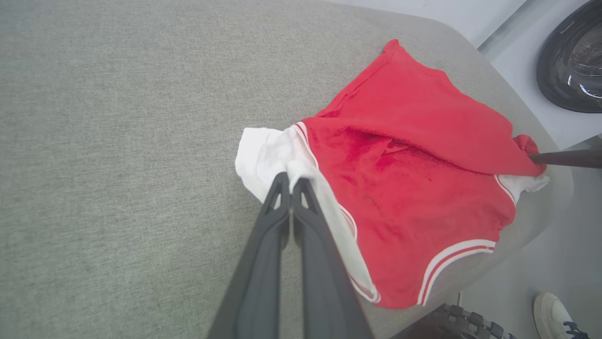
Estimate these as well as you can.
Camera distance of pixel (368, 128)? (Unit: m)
0.237

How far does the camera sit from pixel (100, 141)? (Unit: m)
0.178

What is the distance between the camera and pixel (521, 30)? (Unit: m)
0.853

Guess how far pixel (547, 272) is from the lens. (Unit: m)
0.745

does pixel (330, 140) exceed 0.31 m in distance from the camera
Nope.

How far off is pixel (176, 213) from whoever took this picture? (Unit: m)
0.174

